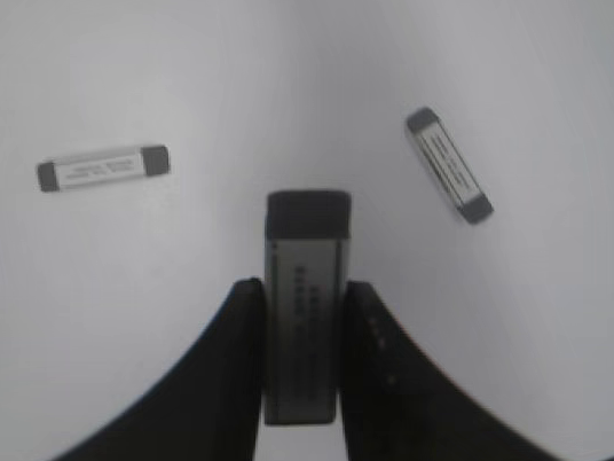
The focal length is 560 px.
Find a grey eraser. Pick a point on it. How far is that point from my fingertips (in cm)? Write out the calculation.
Where the fingertips would meet: pixel (302, 339), depth: about 12.0 cm
Grey eraser: pixel (309, 309), depth: about 11.2 cm
Ahead = object depth - fingertip depth = 11.2 - 12.0 = -0.8 cm
Right of the fingertips: about 0.1 cm
Down from the fingertips: about -0.8 cm
Distance = sqrt(ahead^2 + right^2 + down^2) = sqrt((-0.8)^2 + 0.1^2 + (-0.8)^2) = 1.1 cm
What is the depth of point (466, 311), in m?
0.320
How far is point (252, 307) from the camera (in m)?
0.104
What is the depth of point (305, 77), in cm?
30.4
